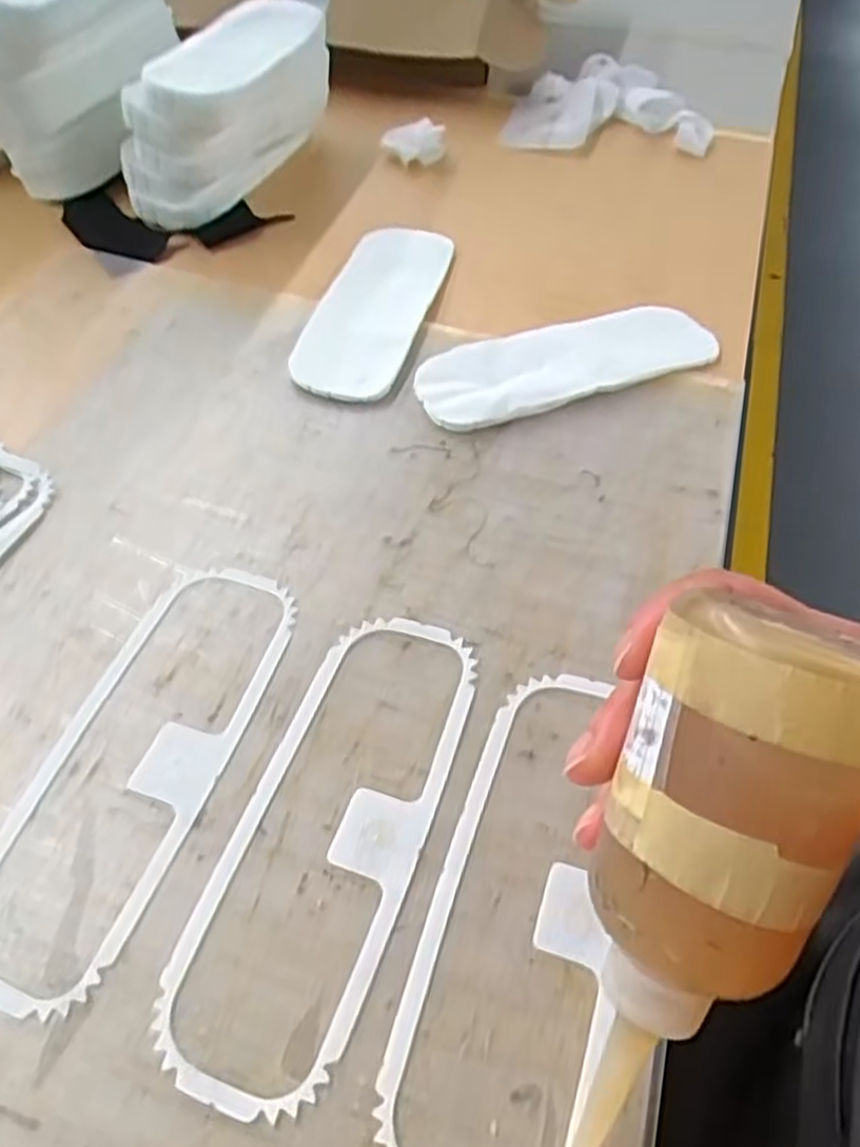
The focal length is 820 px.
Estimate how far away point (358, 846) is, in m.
0.312
